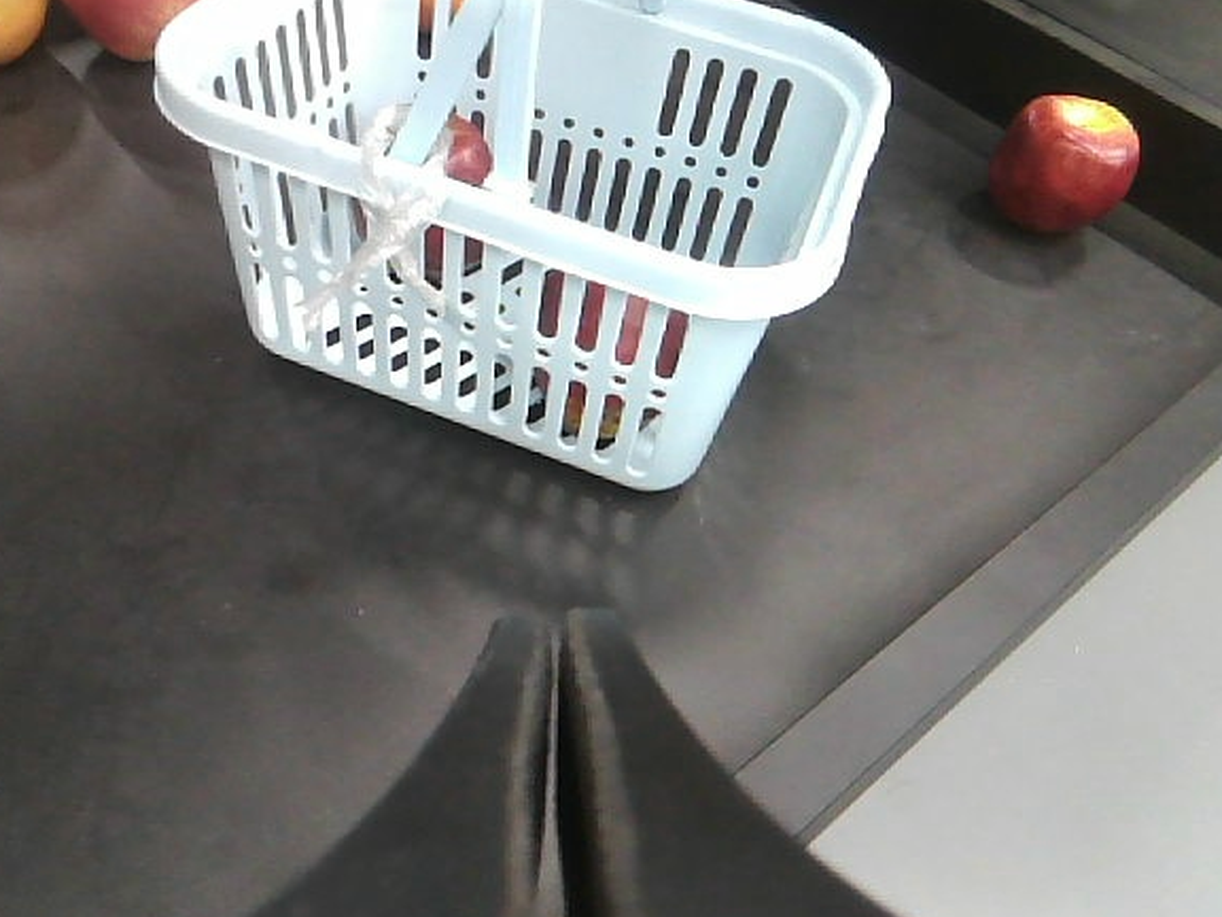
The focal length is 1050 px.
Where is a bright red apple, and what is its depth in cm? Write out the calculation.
Location: (1063, 164)
Edges: (1063, 96), (1063, 230)
Size in the image = 230 − 96 = 134 px
Actual size ≈ 7.5 cm
Depth = focal length × actual size / size in the image = 1050 × 7.5 / 134 = 58.8 cm
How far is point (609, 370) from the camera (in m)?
0.41
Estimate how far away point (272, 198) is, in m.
0.41
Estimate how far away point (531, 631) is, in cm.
10.9
